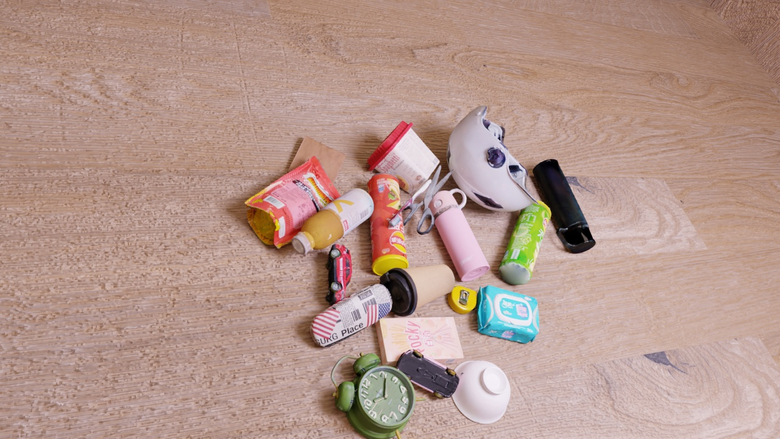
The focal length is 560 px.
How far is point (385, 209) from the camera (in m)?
1.105
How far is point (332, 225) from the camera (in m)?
1.039
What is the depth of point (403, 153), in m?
1.187
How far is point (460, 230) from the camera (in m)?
1.159
